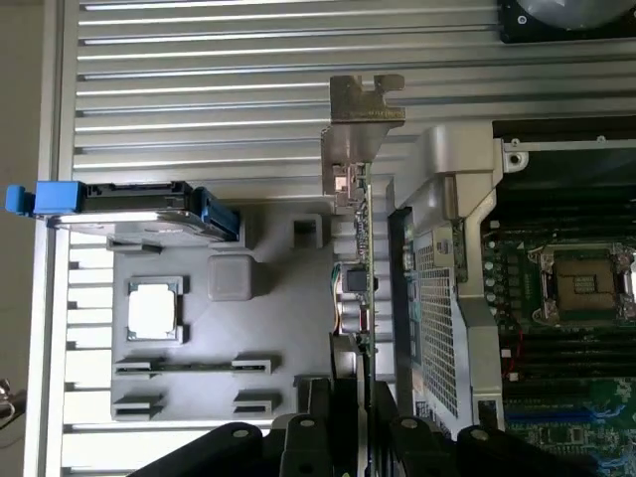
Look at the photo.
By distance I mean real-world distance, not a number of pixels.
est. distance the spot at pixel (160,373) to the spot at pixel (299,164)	0.24 m.
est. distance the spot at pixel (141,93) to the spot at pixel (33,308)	0.25 m.
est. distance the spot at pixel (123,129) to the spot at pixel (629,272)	0.52 m.
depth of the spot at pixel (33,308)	0.40 m.
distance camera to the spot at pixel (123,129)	0.41 m.
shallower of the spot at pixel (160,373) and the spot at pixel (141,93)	The spot at pixel (160,373).
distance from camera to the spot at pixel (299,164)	0.40 m.
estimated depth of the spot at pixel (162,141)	0.41 m.
